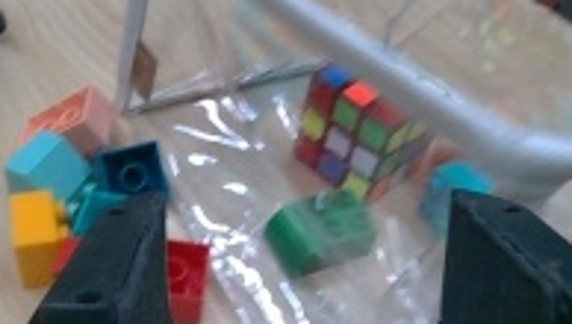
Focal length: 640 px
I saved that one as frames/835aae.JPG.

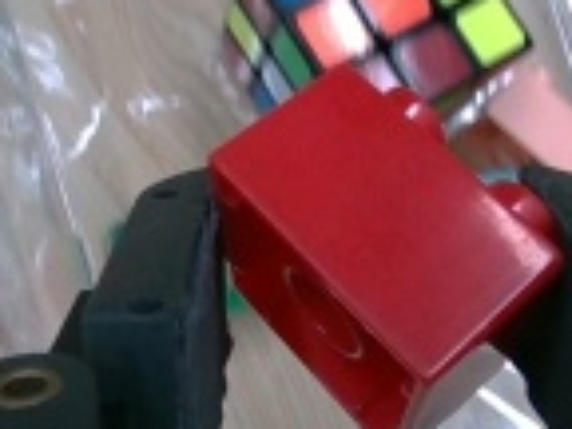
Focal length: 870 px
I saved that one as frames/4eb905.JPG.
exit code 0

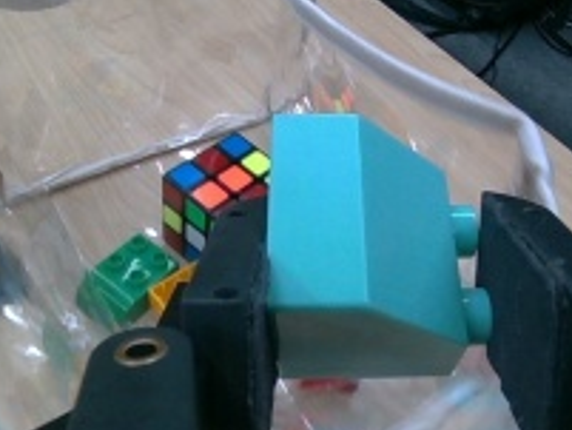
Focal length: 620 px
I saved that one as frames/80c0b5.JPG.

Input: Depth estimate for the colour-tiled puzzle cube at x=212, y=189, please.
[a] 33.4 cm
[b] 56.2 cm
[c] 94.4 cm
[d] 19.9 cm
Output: a
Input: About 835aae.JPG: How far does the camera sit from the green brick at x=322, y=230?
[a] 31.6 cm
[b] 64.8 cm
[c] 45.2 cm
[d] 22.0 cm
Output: a
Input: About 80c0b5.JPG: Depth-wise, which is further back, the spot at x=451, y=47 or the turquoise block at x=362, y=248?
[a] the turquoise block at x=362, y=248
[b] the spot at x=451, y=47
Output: b
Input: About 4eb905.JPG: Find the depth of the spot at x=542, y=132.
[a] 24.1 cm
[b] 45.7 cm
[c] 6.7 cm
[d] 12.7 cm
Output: a
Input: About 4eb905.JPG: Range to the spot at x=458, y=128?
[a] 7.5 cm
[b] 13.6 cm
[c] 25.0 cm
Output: c
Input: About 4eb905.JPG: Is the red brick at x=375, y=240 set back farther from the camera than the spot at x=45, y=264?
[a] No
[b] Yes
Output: a
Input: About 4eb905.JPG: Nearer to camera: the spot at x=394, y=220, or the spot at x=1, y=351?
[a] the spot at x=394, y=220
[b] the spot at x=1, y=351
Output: a
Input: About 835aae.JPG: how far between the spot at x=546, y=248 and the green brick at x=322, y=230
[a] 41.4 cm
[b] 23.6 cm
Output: b
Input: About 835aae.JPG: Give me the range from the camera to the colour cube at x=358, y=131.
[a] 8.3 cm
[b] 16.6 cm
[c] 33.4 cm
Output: c
